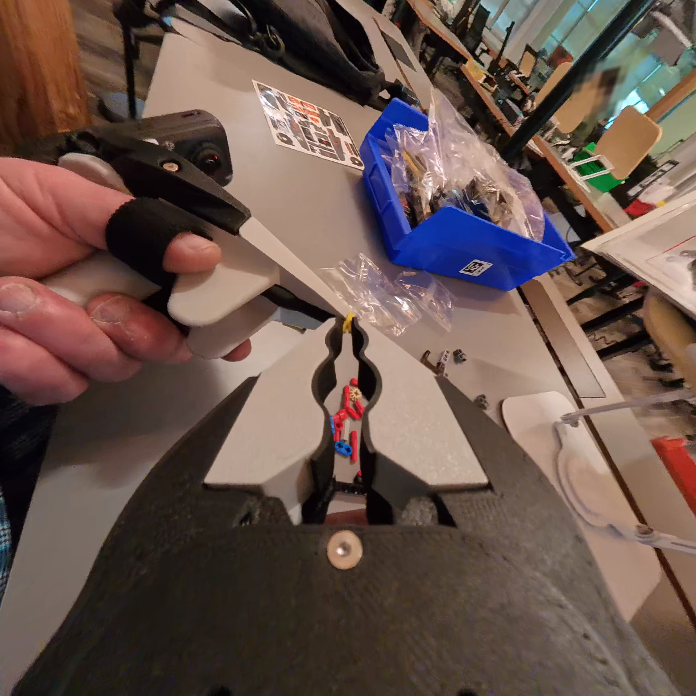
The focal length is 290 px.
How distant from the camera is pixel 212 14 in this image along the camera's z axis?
477mm

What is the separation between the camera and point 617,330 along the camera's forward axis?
300.3 cm

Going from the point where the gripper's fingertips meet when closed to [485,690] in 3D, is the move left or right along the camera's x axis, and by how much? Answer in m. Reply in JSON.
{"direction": "right", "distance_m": 0.017}

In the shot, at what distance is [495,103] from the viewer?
2.162 meters

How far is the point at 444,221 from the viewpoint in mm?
325

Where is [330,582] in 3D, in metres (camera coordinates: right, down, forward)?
(-0.003, 0.037, 0.046)

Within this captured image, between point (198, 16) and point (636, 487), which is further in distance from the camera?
point (198, 16)

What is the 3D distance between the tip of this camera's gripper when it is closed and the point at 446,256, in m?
0.291

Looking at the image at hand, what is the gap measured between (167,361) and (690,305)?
1.248 feet

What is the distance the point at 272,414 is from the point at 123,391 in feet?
0.521

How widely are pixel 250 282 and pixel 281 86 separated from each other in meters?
0.536

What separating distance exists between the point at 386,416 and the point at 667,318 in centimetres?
31.2

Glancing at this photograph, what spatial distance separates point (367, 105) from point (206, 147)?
1.981 ft

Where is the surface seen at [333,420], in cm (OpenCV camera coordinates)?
(-1.2, 5.8, 23.5)

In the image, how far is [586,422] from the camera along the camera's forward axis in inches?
17.03

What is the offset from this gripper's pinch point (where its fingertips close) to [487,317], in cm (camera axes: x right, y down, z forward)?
(20.8, -3.2, 28.6)

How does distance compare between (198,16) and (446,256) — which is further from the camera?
(198,16)

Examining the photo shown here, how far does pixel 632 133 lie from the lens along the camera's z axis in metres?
1.504

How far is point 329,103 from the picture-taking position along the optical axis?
0.544m

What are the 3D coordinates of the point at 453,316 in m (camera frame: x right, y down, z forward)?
(0.144, -0.043, 0.399)

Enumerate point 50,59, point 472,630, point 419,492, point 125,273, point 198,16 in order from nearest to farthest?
point 472,630 < point 419,492 < point 125,273 < point 50,59 < point 198,16

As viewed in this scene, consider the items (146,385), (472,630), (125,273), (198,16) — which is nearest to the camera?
(472,630)

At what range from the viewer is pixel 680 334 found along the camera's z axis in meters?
0.242

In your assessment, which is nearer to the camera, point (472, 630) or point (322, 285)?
point (472, 630)

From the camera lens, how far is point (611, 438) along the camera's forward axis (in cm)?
44.1

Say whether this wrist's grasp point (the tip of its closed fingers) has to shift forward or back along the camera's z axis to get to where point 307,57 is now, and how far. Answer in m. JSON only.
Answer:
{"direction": "forward", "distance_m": 0.389}

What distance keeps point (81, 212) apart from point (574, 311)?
357.3 centimetres
